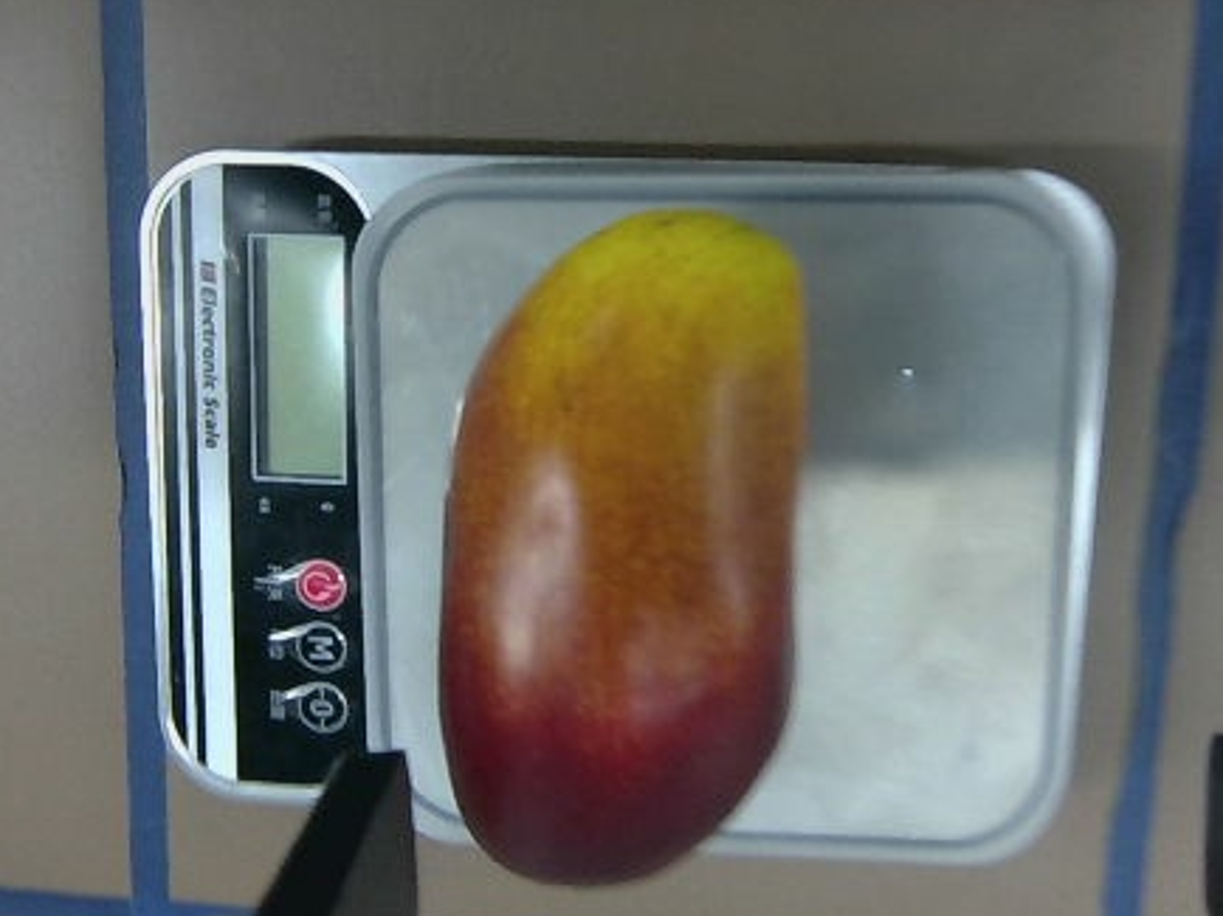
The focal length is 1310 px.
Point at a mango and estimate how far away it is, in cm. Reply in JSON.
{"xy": [618, 663], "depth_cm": 20.6}
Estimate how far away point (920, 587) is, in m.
0.264
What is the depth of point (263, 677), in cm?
29.3
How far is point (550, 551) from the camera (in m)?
0.206
